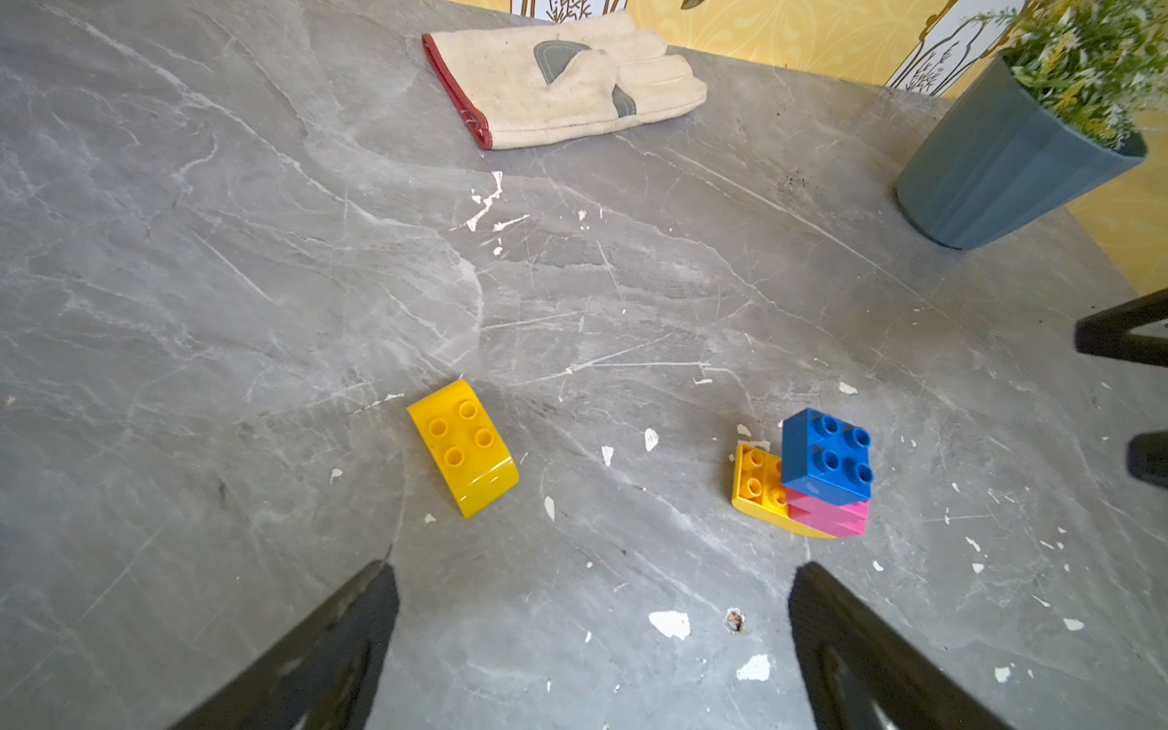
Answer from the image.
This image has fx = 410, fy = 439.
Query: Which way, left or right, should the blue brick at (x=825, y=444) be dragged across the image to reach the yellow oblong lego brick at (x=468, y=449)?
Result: Left
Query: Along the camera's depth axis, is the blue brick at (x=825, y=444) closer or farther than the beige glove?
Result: Closer
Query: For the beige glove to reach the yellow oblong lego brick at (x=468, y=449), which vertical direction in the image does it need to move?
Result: Down
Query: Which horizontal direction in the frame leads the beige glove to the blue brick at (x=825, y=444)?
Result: Right
